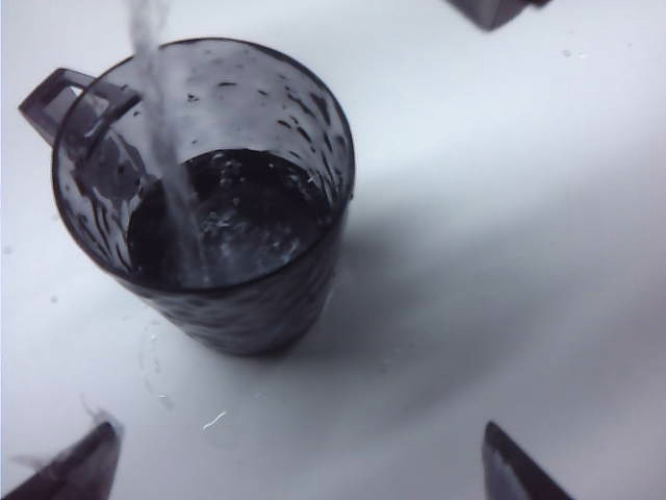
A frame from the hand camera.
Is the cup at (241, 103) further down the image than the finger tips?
No.
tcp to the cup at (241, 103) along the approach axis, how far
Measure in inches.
It's 3.7 in.
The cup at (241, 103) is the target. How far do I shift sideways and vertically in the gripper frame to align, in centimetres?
You'd move 2.4 cm to the left and 4.6 cm up.
